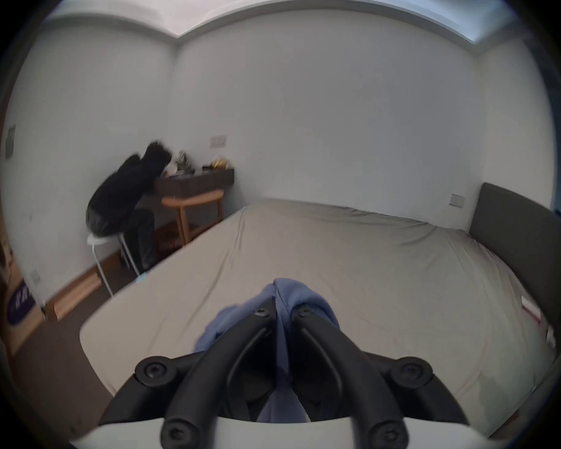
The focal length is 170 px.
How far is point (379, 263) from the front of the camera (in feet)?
2.072

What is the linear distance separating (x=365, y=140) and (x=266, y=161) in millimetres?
790

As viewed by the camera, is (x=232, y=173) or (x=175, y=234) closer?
(x=232, y=173)

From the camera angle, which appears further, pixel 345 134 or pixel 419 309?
pixel 345 134

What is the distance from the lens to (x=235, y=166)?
4.766 feet

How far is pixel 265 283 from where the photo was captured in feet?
1.747

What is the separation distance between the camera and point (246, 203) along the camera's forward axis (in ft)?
5.093

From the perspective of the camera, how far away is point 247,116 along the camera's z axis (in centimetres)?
125.6

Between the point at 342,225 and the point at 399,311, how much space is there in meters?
0.645

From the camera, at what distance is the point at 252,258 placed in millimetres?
657

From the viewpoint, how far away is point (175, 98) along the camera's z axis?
1331 millimetres

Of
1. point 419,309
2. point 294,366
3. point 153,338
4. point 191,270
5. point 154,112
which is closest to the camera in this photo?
point 294,366

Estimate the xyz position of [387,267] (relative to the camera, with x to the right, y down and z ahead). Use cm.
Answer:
(43.2, 17.6, 60.6)

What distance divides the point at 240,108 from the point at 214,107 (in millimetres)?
292

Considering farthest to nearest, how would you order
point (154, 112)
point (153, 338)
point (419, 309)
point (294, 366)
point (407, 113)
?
point (154, 112) → point (407, 113) → point (419, 309) → point (153, 338) → point (294, 366)

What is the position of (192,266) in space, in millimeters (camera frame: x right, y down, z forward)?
(-327, 153, 581)

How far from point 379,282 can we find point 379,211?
0.878 m

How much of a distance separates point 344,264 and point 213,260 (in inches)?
19.95

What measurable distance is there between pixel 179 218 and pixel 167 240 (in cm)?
49.5

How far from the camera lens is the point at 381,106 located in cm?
94.0

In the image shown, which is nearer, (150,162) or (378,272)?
(378,272)

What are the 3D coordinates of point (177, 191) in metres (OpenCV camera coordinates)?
(-0.674, -0.216, 0.998)

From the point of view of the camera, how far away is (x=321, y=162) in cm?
123.8
